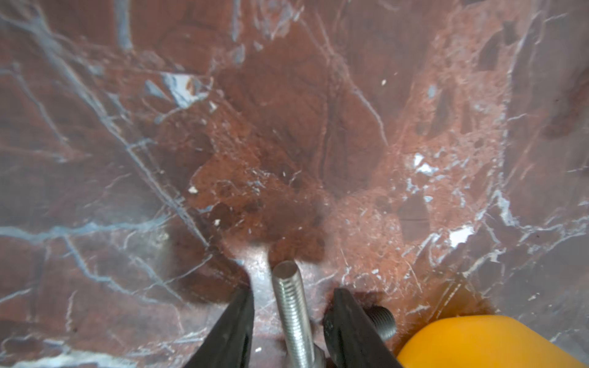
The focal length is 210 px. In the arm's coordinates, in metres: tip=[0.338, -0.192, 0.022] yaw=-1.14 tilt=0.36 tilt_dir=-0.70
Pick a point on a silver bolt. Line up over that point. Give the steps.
Silver bolt: at (287, 281)
Where the gripper would land: (293, 300)
Offset right in the picture: about -0.003 m
Offset up in the picture: about 0.012 m
Picture right, in the arm's axes = (cos(yaw), sin(yaw)) = (cos(-1.14), sin(-1.14)) = (0.418, -0.909)
Picture up, in the arm's axes = (-sin(yaw), cos(yaw)) = (0.909, 0.418)
Move = offset right * picture right + offset up * picture up = -0.003 * (0.418, -0.909) + 0.012 * (0.909, 0.418) = (0.010, 0.008) m
New position = tip + move = (0.338, -0.192) + (0.010, 0.008) = (0.348, -0.184) m
Length of the move = sqrt(0.010^2 + 0.008^2) = 0.013 m
Lined up before moving (within 0.02 m)? 0.013 < 0.02, so yes
